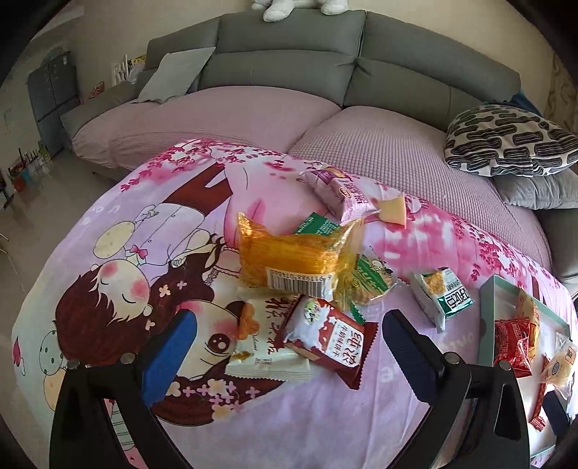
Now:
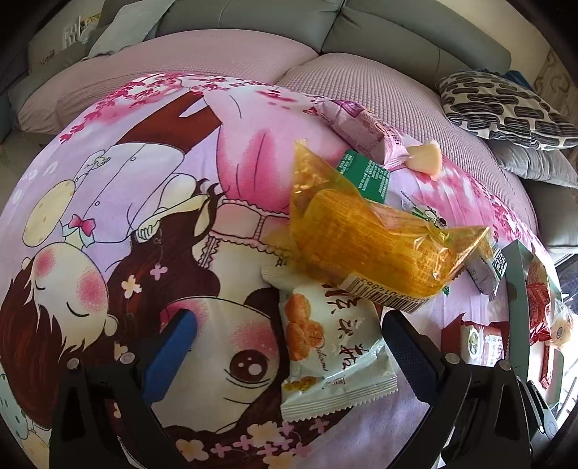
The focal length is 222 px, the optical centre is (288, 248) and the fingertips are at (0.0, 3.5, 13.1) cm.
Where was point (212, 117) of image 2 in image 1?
[227, 188]
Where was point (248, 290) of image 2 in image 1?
[228, 301]
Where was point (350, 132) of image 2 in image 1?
[324, 196]
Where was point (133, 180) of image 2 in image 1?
[172, 230]
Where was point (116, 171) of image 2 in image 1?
[162, 222]
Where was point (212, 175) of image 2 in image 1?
[220, 231]
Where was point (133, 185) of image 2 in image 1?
[172, 233]
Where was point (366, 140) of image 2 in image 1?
[333, 202]
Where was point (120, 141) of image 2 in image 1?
[165, 201]
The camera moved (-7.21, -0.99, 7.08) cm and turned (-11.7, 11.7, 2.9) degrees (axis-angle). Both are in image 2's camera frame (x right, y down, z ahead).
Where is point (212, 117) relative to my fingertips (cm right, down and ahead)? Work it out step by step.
Match in image 1: (227, 188)
Lens distortion: too large to triangulate
Depth ≈ 16.8 cm
Right of the camera ≈ -6.9 cm
Down from the camera ≈ -11.9 cm
From the fingertips = (right, down, depth) - fingertips = (-6.9, -11.9, 16.8) - (0.0, 3.5, 13.1) = (-6.9, -15.4, 3.7) cm
Between the fingers? no
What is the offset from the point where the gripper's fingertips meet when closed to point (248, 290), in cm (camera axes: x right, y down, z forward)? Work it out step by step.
Match in image 1: (228, 301)
Lens distortion: small
With the camera's turn undone = (228, 301) rotated by (11.7, -11.7, -2.9) degrees = (180, 261)
Shift in x = 180 - 248 = -68 px
Pixels from centre = 180 - 288 = -108 px
Depth = (focal length * move right - pixels from centre * move ahead) / shift = (222 * (-7.21) - (-108) * 7.08) / (-68) = (-1600.62 - (-764.64)) / (-68) = -835.98 / (-68) = 12.3 cm
Right of the camera = (x - centre x) * depth / focal length = (248 - 288) * 12.3 / 222 = -2.2 cm
Down from the camera = (y - centre y) * depth / focal length = (290 - 248) * 12.3 / 222 = 2.3 cm
From the fingertips = (right, down, depth) - fingertips = (-2.2, 2.3, 12.3) - (0.0, 3.5, 13.1) = (-2.2, -1.2, -0.8) cm
Between the fingers? maybe
